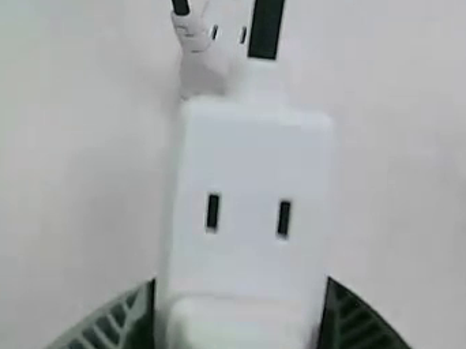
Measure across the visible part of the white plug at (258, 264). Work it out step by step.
Physical span ~ 2.8 cm
Opposite edges: (162, 254), (326, 272)
Span in the image = sqrt((326 - 162)**2 + (272 - 254)**2) = 165 px
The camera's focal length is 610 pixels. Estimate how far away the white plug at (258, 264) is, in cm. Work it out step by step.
Distance = focal length * physical span / span in the image = 610 * 2.8 / 165 = 10.4 cm
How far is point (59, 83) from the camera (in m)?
0.271
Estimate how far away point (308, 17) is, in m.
0.245
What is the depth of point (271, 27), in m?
0.113
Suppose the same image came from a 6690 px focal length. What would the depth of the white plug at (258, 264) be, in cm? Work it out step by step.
Distance = focal length * physical span / span in the image = 6690 * 2.8 / 165 = 113.5 cm
